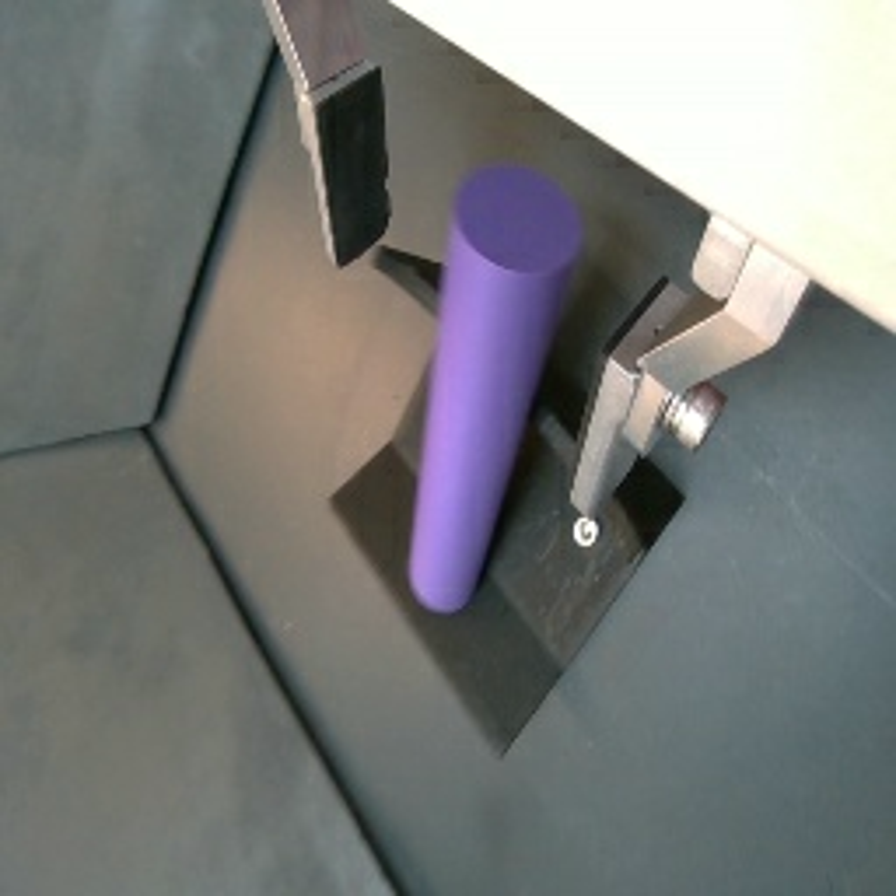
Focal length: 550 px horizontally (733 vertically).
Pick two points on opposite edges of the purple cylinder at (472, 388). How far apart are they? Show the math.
Physical size ≈ 3.0 cm
Edges: (430, 380), (530, 399)
Apparent size = √((530 − 430)² + (399 − 380)²) = 102 px
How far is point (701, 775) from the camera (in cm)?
22.1
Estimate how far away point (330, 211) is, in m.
0.15
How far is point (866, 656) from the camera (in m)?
0.19
